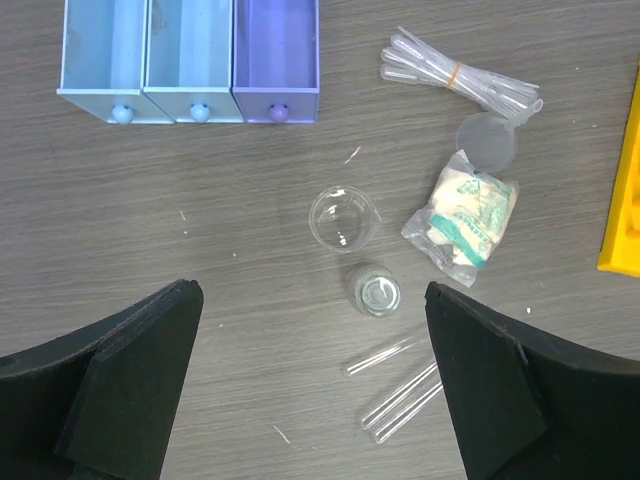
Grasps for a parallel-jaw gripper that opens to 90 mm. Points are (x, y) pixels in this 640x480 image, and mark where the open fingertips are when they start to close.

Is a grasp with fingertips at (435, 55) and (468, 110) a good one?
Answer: No

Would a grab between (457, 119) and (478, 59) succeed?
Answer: Yes

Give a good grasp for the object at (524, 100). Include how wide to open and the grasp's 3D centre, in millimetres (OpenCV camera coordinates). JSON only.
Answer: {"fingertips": [[446, 109], [468, 60]], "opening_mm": 58, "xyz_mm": [142, -163, 404]}

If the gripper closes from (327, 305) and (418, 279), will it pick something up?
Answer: Yes

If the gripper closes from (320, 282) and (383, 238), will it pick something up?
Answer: No

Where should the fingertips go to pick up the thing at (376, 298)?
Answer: [[356, 321], [390, 259]]

